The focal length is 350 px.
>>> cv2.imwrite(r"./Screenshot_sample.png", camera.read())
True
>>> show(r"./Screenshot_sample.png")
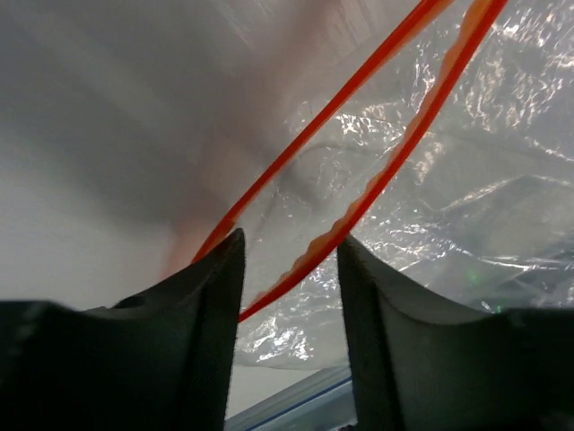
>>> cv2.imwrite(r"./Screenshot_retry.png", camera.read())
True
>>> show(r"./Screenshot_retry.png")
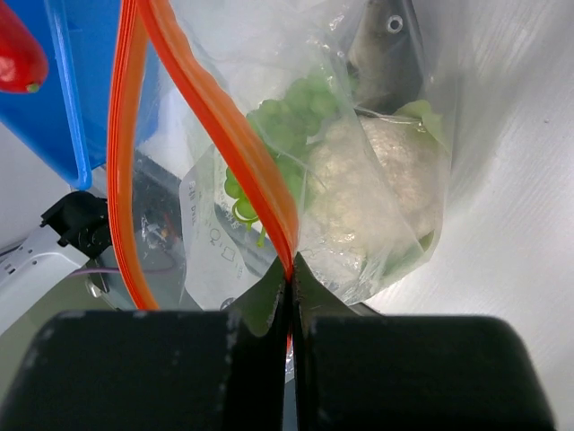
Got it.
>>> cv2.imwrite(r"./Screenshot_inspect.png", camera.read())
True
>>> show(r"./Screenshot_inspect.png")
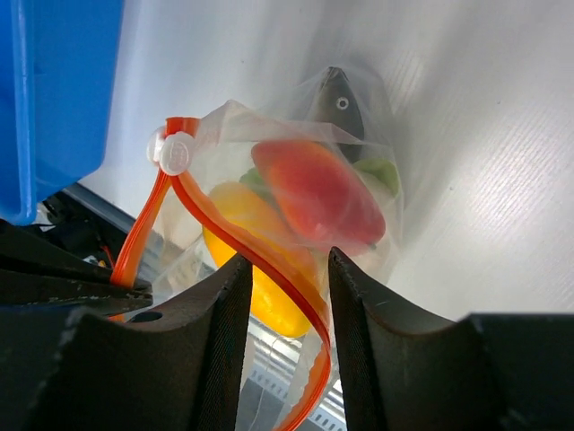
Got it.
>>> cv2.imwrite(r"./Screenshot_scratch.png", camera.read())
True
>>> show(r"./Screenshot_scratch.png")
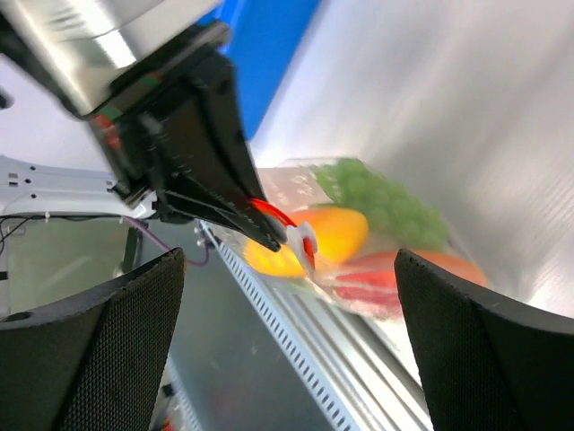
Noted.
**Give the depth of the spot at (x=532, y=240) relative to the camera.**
297 millimeters

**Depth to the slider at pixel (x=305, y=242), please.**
219 millimeters

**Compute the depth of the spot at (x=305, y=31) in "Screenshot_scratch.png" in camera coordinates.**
476 millimeters

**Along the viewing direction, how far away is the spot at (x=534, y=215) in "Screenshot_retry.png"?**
260 millimeters

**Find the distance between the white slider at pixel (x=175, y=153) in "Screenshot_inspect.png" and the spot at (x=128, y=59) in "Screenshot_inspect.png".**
340 millimeters

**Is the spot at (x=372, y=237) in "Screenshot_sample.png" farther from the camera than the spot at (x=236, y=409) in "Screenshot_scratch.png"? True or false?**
False

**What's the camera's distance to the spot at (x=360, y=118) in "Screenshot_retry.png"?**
255 millimeters

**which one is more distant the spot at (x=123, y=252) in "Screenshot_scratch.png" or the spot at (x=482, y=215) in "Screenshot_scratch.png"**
The spot at (x=123, y=252) in "Screenshot_scratch.png"

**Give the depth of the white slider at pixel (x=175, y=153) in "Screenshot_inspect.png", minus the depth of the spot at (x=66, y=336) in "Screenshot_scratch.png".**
74 millimeters

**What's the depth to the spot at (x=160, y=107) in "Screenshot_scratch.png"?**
158 millimeters

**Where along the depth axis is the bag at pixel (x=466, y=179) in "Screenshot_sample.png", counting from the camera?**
210 millimeters

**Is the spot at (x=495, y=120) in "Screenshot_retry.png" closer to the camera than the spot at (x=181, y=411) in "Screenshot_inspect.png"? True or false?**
False

